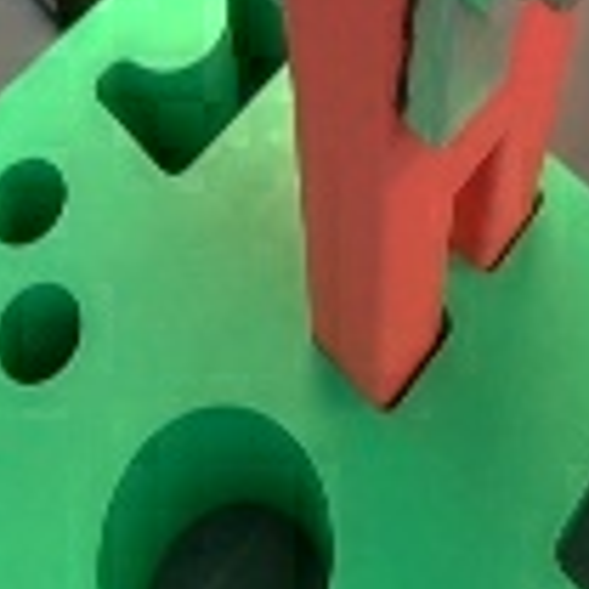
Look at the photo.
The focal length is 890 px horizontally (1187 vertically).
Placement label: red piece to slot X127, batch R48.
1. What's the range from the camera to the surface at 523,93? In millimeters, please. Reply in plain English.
183 millimeters, roughly.
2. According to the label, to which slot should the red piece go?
Slot X127.
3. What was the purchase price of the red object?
The photo cannot show its price.
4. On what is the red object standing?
On the green surface with holes.
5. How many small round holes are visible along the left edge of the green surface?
There are two small round holes.
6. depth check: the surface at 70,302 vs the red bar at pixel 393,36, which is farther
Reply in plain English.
My answer is the surface at 70,302.
